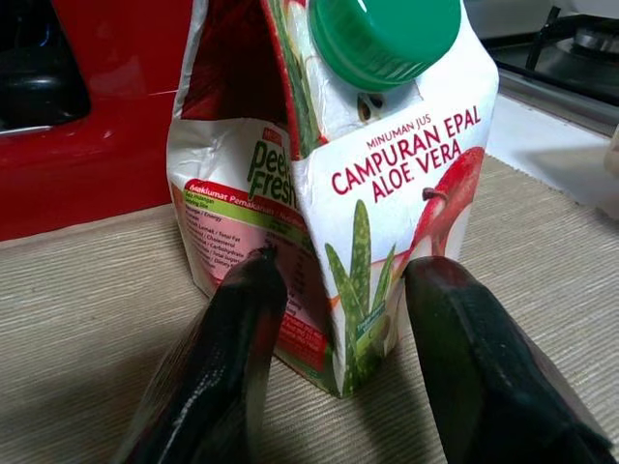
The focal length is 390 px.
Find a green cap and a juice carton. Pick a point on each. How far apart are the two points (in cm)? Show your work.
Green cap: pixel (383, 39), depth: about 7.2 cm
Juice carton: pixel (328, 202), depth: about 8.5 cm
Offset in the image plane: about 3.1 cm
Depth offset = 8.5 - 7.2 = 1.3 cm
Distance = sqrt(offset in the image plane^2 + depth offset^2) = sqrt(3.1^2 + 1.3^2) = 3.4 cm
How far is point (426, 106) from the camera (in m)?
0.10
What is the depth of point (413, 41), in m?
0.08
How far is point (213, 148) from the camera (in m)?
0.11
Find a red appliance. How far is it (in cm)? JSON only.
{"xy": [88, 126], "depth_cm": 16.2}
